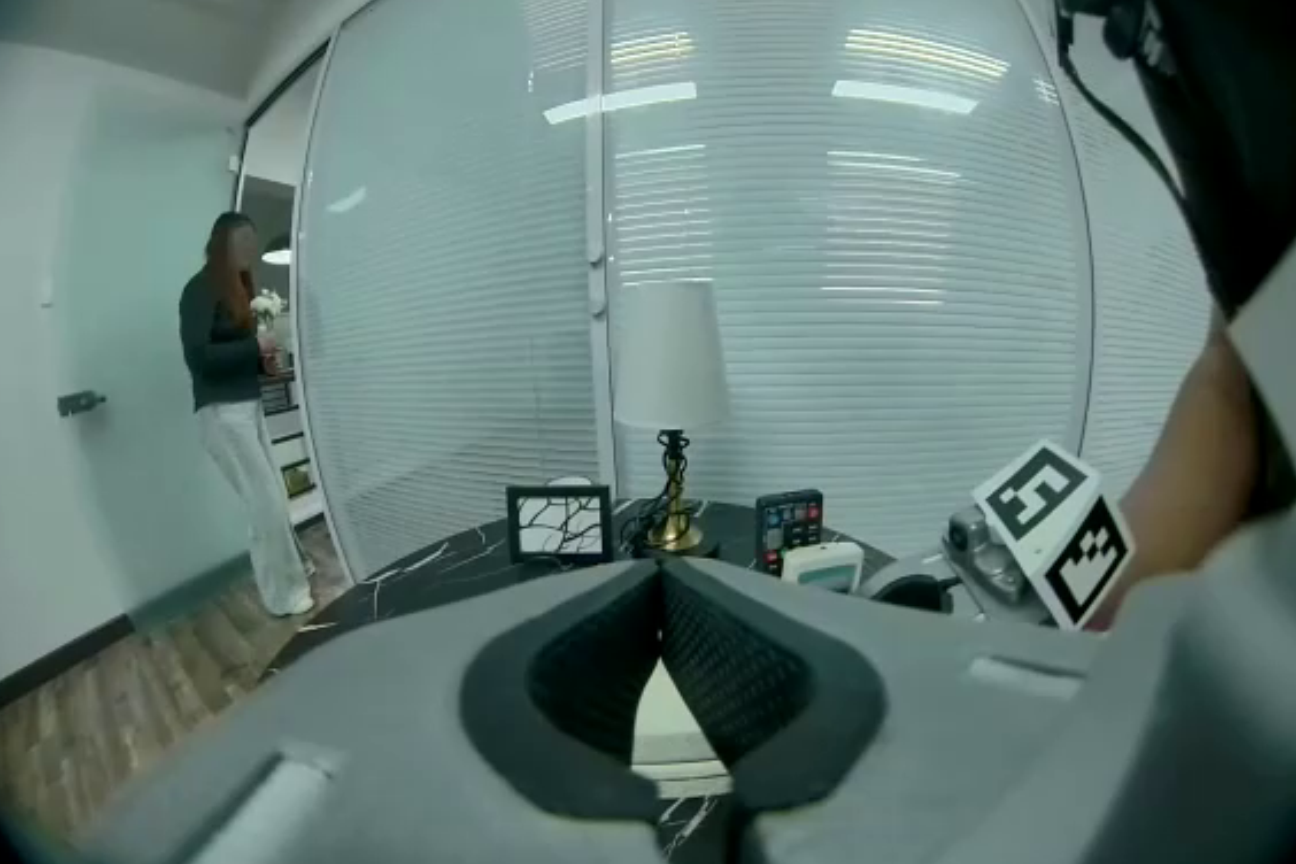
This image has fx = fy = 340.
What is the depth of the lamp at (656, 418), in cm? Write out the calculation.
Physical span ~ 13.4 cm
Edge pixels: (616, 418), (727, 418)
Span in the image = 727 - 616 = 111 px
Depth = focal length * physical span / span in the image = 340 * 13.4 / 111 = 41.0 cm
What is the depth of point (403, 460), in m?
0.797
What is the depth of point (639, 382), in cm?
40.6
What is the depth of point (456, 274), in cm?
68.5
